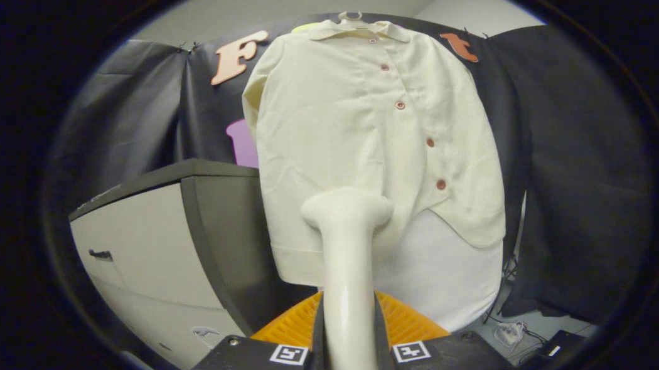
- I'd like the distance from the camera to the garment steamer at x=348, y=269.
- About 122 mm
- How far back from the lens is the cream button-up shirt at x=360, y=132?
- About 293 mm
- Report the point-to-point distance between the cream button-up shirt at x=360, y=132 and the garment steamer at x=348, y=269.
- About 232 mm
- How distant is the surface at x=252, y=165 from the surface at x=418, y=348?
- About 748 mm
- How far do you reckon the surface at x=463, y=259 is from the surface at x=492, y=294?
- About 125 mm
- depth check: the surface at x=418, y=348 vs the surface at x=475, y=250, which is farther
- The surface at x=475, y=250
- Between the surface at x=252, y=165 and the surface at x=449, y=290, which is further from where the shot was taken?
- The surface at x=252, y=165
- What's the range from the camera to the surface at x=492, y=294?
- About 238 mm
